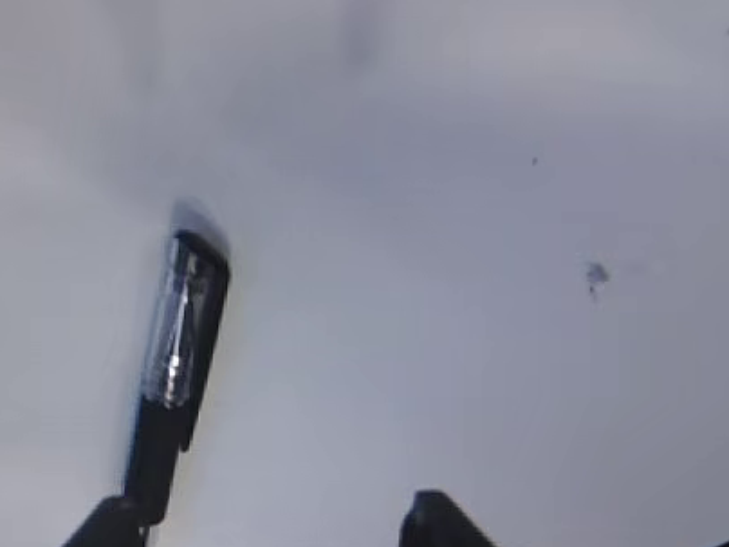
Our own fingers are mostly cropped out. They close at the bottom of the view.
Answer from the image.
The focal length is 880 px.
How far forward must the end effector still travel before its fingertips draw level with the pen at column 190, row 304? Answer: 7 cm
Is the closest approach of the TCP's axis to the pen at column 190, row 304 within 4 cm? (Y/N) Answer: Y
